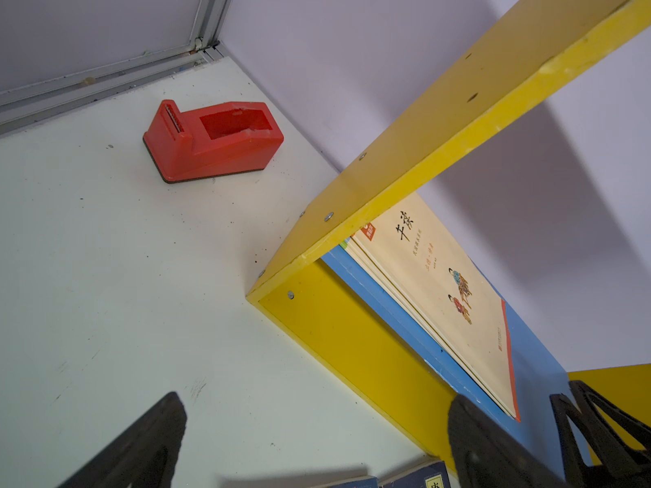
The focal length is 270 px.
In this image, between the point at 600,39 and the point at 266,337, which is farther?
the point at 266,337

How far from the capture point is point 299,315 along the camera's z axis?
0.344 meters

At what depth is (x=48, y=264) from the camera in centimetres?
21.8

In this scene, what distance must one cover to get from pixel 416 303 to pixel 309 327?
0.146 m

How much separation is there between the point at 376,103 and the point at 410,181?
369 mm

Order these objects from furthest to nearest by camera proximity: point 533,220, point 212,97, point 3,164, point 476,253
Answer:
point 476,253
point 533,220
point 212,97
point 3,164

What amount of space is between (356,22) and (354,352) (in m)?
0.459

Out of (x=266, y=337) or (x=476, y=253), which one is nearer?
(x=266, y=337)

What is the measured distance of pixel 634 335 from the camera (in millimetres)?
599

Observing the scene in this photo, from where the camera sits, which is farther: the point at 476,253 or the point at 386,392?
the point at 476,253

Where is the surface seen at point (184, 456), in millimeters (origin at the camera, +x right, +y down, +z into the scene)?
(-120, 168, 224)

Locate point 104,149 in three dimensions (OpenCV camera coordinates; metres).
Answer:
(-0.234, -0.093, 0.284)

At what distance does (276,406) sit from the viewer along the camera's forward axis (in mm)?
289

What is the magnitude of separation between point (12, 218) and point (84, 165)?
0.247 ft

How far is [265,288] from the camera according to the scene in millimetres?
293

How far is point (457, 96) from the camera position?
0.196 meters

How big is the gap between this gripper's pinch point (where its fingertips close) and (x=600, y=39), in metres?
0.167

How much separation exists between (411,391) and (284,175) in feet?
1.222

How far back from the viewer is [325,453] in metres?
0.302

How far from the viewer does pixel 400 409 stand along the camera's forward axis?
1.278 feet

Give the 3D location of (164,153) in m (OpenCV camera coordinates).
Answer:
(-0.175, -0.092, 0.292)

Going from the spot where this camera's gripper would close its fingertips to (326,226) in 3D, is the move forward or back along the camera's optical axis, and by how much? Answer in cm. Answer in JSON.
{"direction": "forward", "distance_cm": 14.5}

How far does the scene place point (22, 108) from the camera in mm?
265

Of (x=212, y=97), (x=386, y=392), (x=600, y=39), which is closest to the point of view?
(x=600, y=39)

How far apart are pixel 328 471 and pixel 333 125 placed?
1.655ft

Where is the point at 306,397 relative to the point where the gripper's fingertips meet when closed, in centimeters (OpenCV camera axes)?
(-2.0, 11.6, 22.2)

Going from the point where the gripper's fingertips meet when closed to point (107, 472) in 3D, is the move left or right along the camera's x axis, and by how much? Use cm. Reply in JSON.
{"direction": "left", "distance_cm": 4.6}
